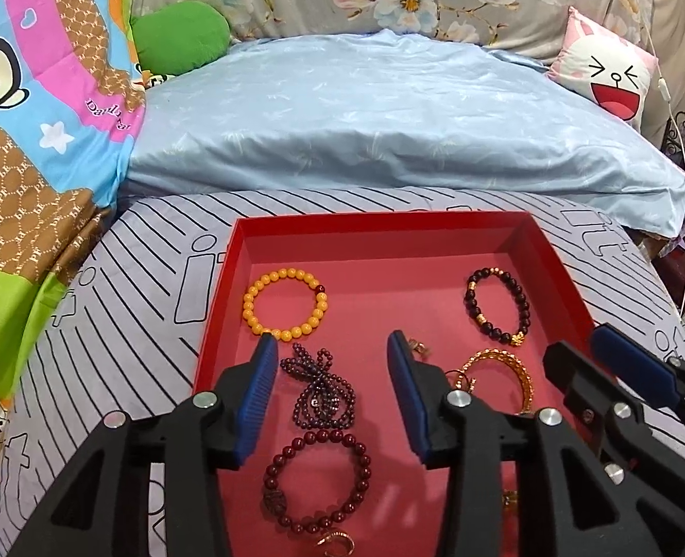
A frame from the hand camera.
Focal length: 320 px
[INFO] depth margin point (x=384, y=221) over point (x=504, y=382) (centimeters): 4.5
[INFO] the red tray at (x=383, y=225) depth from viewpoint (centimeters): 23.6
[INFO] direct distance the red tray at (x=383, y=225)–point (x=384, y=221) (centimeters): 0.5
[INFO] front-most of point (x=372, y=60), point (x=223, y=137): point (x=223, y=137)
[INFO] sensor-to-point (x=297, y=149) distance (centimeters): 36.7
[INFO] d(point (x=201, y=176), point (x=372, y=60)) (centimeters): 53.3
[INFO] dist point (x=223, y=137) to point (x=560, y=85) (centimeters): 104.8
